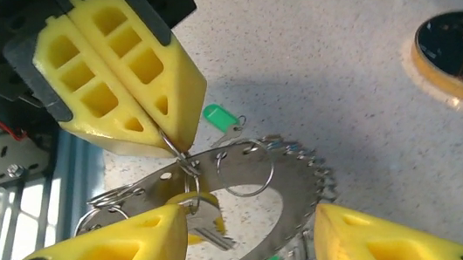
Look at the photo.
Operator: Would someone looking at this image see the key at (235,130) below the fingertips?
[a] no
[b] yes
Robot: a
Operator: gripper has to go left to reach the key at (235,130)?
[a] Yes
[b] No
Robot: a
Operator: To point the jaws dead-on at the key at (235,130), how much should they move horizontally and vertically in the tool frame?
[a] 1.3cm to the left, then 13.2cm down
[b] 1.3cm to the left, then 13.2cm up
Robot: a
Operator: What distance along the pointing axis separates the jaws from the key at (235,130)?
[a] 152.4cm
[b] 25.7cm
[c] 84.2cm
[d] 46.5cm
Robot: b
